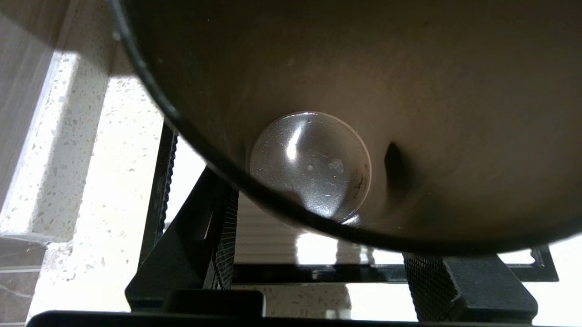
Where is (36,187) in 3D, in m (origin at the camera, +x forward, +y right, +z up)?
(0.187, -0.166, -0.013)

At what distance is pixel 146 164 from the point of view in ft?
0.777

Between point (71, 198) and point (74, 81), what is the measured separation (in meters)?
0.092

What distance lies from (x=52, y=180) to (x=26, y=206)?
0.023m

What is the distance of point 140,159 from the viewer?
0.238m

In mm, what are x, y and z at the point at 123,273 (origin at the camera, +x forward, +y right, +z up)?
(206, -119, -76)

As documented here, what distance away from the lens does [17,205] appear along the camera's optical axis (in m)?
0.181

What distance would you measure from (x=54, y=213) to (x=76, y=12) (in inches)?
6.64

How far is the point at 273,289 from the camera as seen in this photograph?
8.00 inches

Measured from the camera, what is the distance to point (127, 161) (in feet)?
0.779

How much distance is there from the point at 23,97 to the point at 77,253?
0.116 meters

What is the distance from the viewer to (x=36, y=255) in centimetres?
20.9

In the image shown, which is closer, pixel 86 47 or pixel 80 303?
pixel 80 303

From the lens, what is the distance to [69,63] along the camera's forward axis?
0.229 metres

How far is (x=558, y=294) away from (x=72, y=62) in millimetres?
408

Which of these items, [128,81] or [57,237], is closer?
[57,237]

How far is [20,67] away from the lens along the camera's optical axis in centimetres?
20.0

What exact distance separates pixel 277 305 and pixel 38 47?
0.842 ft

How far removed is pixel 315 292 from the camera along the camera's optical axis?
0.204 m

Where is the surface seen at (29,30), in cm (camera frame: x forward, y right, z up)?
(20.9, -18.9, 9.9)

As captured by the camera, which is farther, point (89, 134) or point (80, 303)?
point (89, 134)
